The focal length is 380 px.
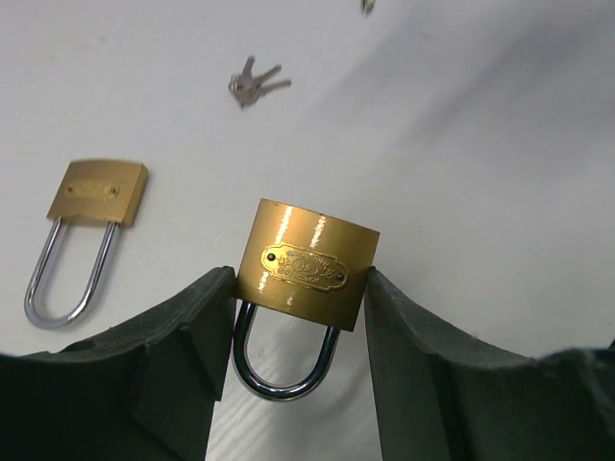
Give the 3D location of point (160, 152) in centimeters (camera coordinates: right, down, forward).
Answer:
(-11.0, -6.0, 27.4)

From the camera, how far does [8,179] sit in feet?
0.92

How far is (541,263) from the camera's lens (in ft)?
0.69

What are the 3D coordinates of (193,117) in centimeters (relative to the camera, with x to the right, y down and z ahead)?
(-8.9, -8.8, 28.4)

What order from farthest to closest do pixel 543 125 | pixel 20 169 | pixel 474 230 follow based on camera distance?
pixel 20 169 > pixel 543 125 > pixel 474 230

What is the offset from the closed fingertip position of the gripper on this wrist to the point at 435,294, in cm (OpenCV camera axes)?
(7.4, 1.7, 6.1)

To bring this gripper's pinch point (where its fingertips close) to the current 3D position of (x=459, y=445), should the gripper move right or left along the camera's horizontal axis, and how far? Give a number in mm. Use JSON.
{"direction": "right", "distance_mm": 28}

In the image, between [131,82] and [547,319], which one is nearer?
[547,319]

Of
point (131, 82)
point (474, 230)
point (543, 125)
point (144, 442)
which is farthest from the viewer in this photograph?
point (131, 82)

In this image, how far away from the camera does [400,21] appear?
0.993 ft

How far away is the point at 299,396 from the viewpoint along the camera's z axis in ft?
0.45

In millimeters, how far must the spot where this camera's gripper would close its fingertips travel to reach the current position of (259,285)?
22

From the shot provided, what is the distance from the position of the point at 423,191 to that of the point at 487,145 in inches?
2.21

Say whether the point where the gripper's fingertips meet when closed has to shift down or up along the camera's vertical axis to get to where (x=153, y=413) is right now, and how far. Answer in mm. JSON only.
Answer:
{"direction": "down", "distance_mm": 19}

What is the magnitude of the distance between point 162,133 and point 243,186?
0.08 m

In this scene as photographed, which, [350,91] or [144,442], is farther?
[350,91]

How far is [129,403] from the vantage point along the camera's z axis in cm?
6.4

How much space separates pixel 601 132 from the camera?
0.24m

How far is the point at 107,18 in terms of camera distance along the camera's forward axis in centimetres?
34.7

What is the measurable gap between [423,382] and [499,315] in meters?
0.16

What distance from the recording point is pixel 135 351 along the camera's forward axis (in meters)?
0.07

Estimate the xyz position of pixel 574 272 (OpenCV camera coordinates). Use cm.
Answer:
(14.6, 2.1, 20.7)

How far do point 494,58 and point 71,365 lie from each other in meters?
0.32

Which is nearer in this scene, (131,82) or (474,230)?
(474,230)

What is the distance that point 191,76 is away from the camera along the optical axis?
0.30 metres

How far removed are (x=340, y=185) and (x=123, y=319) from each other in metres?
0.16

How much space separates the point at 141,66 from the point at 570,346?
362 millimetres
